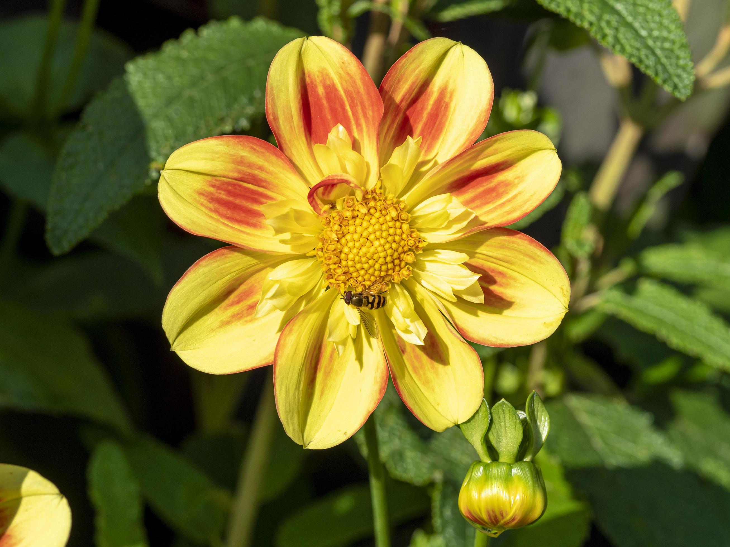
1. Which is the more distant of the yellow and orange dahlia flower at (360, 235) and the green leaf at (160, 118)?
The green leaf is the more distant one.
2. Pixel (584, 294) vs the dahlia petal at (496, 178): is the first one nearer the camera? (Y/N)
N.
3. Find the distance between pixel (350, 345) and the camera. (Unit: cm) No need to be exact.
Approximately 23 cm.
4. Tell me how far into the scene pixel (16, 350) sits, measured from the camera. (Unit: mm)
332 mm from the camera.
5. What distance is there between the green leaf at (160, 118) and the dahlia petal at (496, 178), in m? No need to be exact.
~0.10 m
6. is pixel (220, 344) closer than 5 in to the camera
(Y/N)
N.
